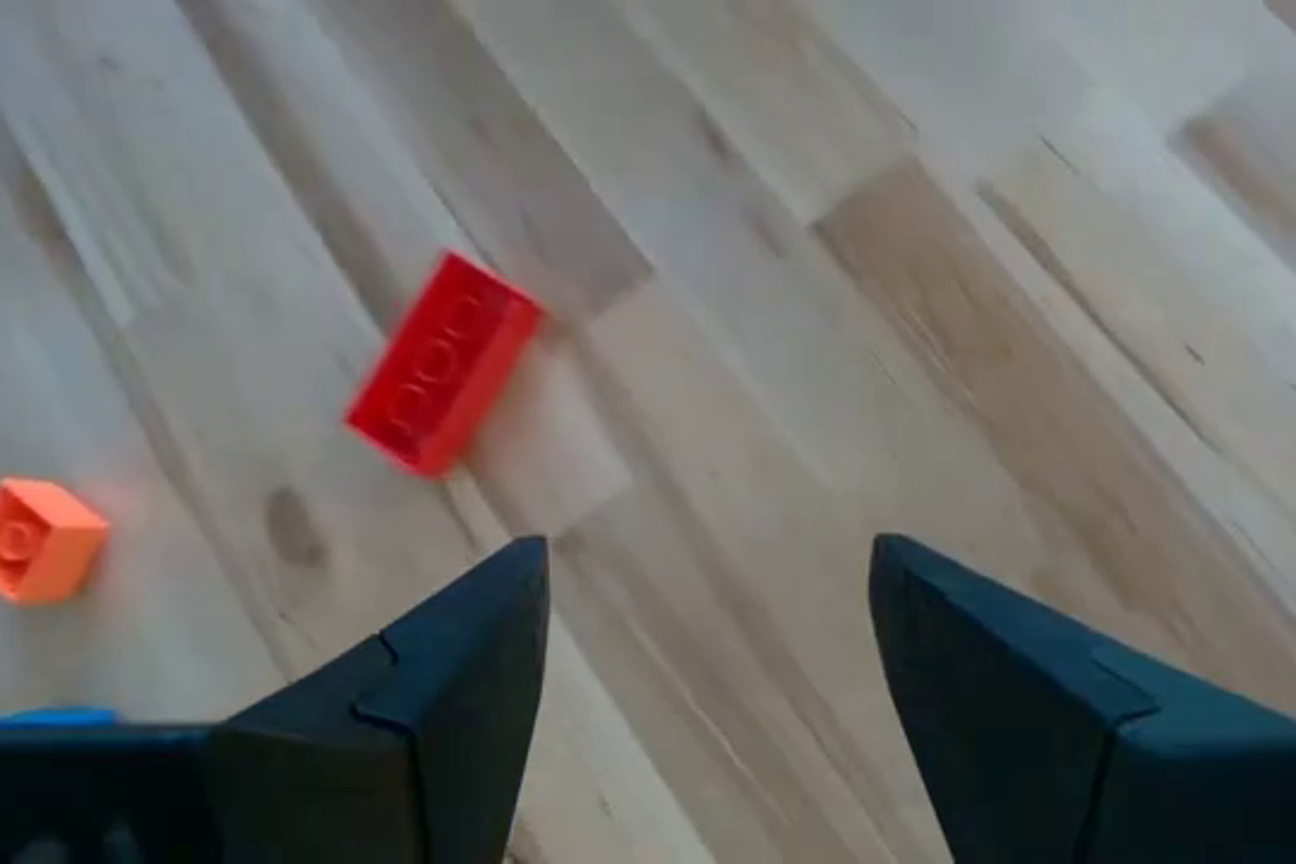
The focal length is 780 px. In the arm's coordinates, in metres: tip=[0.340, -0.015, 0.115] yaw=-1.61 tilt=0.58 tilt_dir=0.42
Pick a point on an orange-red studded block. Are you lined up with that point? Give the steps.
Orange-red studded block: at (34, 543)
Where the gripper would land: (799, 560)
Error right in the picture: about -0.257 m
Error up in the picture: about 0.003 m
Picture right, in the arm's axes = (cos(yaw), sin(yaw)) = (cos(-1.61), sin(-1.61)) = (-0.039, -0.999)
Picture up, in the arm's axes = (-sin(yaw), cos(yaw)) = (0.999, -0.039)
Move = error right * picture right + error up * picture up = -0.257 * (-0.039, -0.999) + 0.003 * (0.999, -0.039) = (0.013, 0.257) m
Target = tip + move = (0.340, -0.015) + (0.013, 0.257) = (0.353, 0.242) m
Distance to move = sqrt(0.013^2 + 0.257^2) = 0.257 m
Lined up (within 0.02 m)? 0.257 >= 0.02, so no
